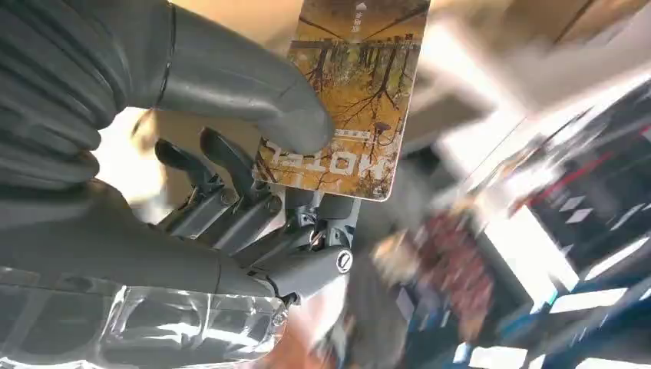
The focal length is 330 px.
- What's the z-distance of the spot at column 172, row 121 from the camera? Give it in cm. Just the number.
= 39.2
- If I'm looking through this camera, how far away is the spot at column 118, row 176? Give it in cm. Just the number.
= 49.6
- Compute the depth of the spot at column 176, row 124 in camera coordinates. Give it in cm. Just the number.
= 38.9
